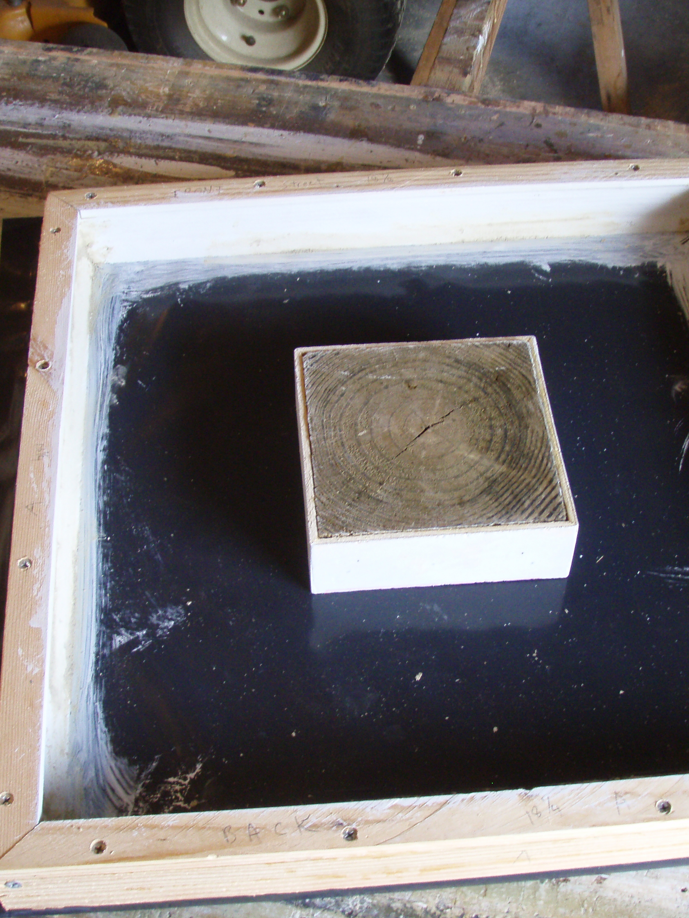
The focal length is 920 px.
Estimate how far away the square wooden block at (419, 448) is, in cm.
88.0
